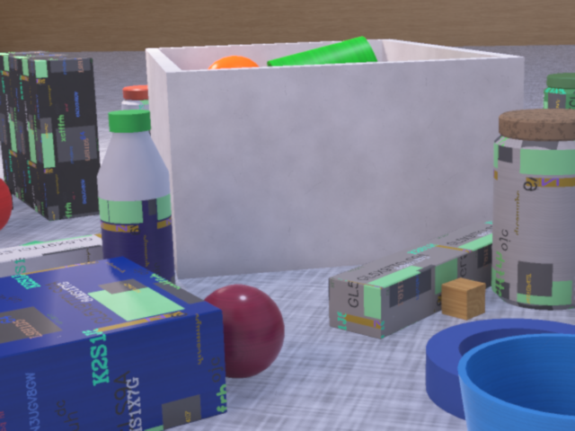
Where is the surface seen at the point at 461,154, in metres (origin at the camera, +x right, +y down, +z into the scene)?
(0.148, -0.052, 0.821)

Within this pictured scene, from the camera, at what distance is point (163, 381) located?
513 millimetres

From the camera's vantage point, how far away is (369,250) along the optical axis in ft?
2.70

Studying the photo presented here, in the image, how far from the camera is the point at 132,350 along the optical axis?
50.0 cm

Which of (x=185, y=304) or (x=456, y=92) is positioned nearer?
(x=185, y=304)

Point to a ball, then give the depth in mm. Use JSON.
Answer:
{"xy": [248, 329], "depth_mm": 559}

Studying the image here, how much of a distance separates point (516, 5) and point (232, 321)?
362.1cm

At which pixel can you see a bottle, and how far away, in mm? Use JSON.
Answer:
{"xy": [136, 196], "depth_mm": 680}

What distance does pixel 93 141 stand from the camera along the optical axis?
3.388 feet

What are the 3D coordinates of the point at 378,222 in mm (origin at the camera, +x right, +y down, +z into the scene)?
(77, 6, 820)

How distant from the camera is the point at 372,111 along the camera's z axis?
0.80 metres

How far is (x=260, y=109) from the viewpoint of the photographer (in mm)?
781

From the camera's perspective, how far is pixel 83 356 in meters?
0.49

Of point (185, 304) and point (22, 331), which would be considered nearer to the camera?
point (22, 331)

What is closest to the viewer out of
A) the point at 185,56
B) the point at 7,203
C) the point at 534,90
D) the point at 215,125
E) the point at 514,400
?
the point at 514,400

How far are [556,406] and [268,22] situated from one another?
395.2cm

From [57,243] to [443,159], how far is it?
1.069 ft

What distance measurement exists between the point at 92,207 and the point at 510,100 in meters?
0.47

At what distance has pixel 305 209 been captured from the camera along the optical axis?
80.6 cm
